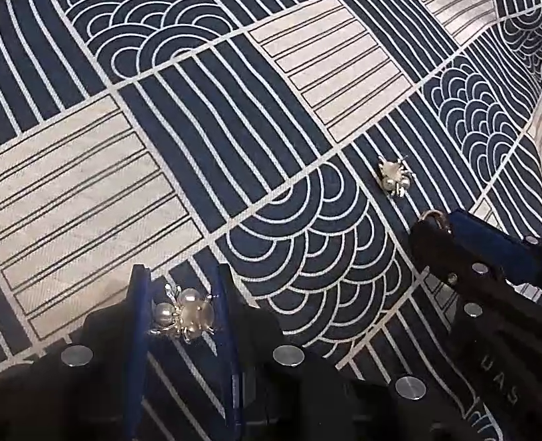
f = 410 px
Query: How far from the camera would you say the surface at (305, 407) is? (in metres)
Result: Approx. 0.070 m
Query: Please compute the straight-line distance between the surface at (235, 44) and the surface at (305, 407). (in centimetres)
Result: Approx. 16.7 cm
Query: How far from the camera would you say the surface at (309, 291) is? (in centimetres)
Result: Approx. 16.5 cm
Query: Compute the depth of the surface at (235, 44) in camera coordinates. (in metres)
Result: Approx. 0.185 m
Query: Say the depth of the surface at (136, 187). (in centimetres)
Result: Approx. 14.9 cm
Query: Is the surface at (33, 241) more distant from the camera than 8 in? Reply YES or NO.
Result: NO
